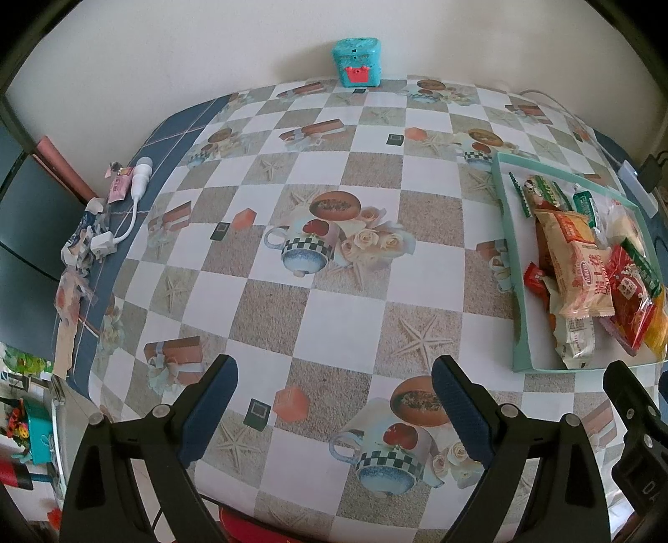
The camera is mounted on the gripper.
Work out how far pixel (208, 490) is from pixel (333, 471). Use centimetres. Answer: Looks like 12.8 cm.
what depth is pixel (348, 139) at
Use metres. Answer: Around 0.298 m.
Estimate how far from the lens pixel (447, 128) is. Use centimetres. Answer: Around 28.1 cm.
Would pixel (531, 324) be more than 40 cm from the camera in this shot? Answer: no
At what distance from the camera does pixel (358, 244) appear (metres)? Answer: It's about 0.234 m away.
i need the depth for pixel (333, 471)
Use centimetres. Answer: Approximately 16.3 cm.
